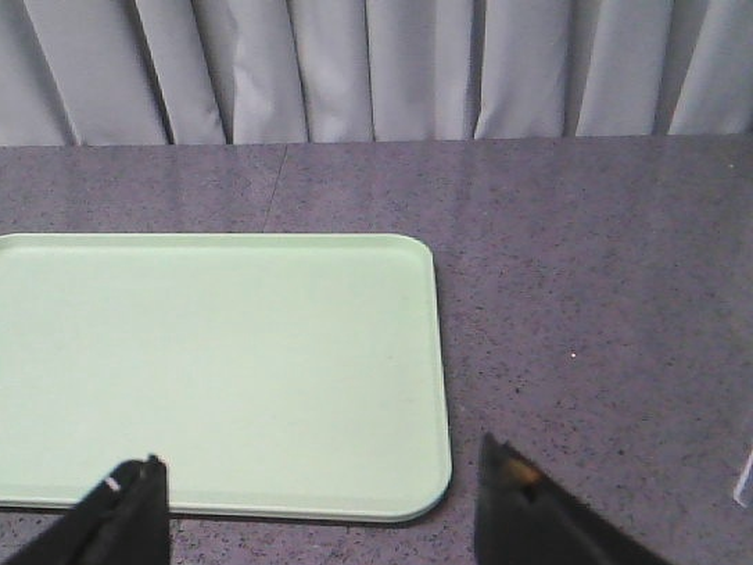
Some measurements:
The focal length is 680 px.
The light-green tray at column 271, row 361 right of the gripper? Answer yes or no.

No

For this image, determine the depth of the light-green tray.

Somewhere near 44.7 centimeters.

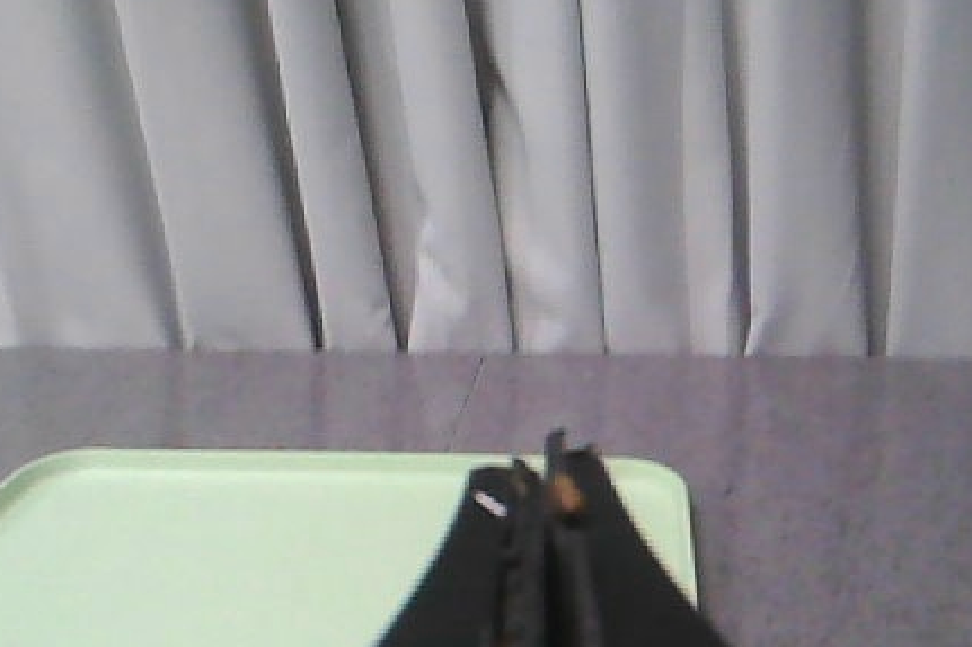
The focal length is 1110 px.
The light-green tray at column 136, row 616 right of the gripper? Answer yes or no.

No

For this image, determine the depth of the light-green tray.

Somewhere near 50.3 centimeters.

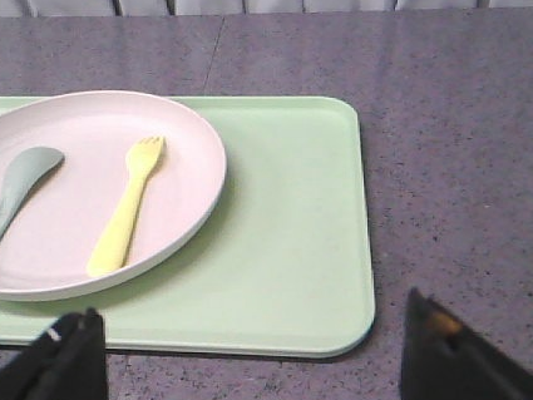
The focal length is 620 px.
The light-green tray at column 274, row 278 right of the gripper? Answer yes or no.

Yes

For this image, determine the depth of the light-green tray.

Somewhere near 39.2 centimeters.

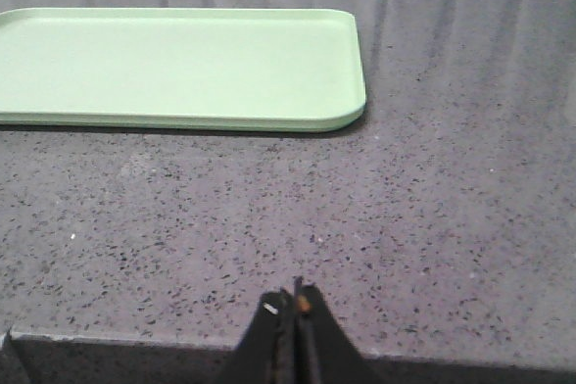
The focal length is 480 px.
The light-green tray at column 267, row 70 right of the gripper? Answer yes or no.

No

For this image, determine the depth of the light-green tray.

Somewhere near 39.5 centimeters.

